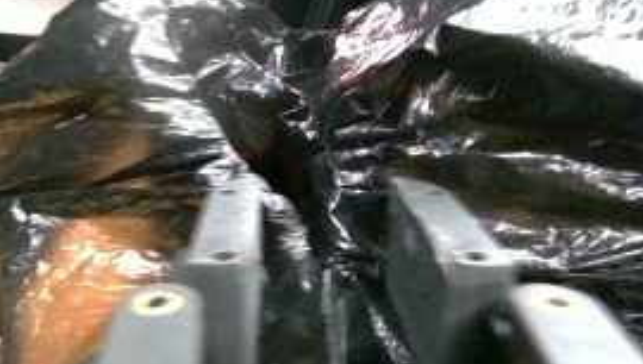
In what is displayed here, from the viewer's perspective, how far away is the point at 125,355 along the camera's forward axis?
2.30 inches

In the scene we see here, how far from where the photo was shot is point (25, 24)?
162.1cm

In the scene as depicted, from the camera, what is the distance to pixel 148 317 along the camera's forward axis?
0.213 ft

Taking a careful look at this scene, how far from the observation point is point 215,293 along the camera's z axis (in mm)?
78
